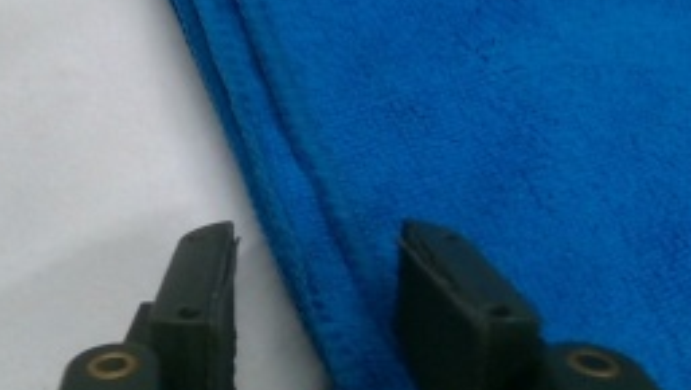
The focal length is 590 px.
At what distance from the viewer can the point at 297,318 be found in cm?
10.4

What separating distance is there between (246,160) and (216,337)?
4.8 cm

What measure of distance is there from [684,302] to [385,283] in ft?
0.219

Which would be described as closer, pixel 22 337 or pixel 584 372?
pixel 584 372

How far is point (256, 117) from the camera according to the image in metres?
0.111

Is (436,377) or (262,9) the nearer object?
(436,377)

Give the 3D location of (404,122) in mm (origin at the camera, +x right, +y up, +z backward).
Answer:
(12, 15, -127)

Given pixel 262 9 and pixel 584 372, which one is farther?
pixel 262 9

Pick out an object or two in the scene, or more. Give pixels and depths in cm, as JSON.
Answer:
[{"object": "cloth", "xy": [549, 117], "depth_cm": 14.5}]

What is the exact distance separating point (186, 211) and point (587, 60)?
10.7 centimetres

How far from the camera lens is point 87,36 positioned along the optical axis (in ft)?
0.426

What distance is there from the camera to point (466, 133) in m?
0.133

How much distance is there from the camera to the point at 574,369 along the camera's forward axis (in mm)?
70

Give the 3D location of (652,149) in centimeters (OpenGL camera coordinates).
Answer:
(7.1, 1.0, -15.1)

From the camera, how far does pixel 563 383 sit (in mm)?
68

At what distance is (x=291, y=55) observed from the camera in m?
0.121

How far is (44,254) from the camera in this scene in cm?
10.7
